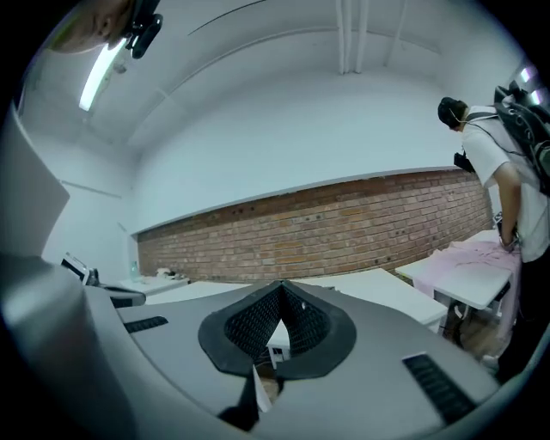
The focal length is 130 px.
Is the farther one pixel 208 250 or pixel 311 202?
pixel 208 250

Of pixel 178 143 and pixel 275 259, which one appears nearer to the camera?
pixel 275 259

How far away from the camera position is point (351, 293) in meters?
0.534

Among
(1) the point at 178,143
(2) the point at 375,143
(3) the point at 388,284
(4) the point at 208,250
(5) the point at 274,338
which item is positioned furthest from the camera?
(1) the point at 178,143

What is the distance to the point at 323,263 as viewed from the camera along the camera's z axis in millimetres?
924

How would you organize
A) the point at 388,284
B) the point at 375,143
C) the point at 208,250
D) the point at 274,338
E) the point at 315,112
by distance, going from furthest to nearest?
the point at 208,250, the point at 315,112, the point at 375,143, the point at 388,284, the point at 274,338

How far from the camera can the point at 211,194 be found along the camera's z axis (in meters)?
1.077

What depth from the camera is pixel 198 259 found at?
120.3cm

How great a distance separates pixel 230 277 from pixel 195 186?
0.948m

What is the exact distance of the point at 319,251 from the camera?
943 mm

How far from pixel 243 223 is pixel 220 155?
69.2 centimetres

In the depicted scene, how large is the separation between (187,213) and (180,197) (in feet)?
0.805

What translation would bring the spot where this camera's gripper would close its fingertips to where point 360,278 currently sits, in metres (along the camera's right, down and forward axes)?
(0.486, 0.302, 0.579)

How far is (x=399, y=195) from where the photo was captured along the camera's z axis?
0.835 m

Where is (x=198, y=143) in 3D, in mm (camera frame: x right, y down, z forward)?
(-976, -885, 1229)

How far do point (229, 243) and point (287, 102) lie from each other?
1467mm

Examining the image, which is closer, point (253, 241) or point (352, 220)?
point (352, 220)

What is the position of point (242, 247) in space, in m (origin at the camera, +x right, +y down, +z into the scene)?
(-0.343, 0.237, 1.095)

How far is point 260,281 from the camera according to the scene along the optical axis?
101.8 centimetres

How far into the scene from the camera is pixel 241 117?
1.117 metres

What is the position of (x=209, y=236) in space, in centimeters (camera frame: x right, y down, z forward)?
(-73.1, 16.9, 119.9)

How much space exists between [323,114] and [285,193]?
2.555 ft

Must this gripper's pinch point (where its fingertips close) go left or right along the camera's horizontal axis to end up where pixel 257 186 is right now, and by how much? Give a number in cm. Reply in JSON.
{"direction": "left", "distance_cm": 18.3}

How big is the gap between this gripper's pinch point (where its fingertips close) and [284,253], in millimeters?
922

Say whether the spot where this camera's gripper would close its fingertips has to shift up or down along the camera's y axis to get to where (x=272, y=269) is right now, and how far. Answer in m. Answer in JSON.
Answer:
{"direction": "down", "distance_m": 0.347}

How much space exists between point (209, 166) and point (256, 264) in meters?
1.037

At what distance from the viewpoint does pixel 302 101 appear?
97.2 centimetres
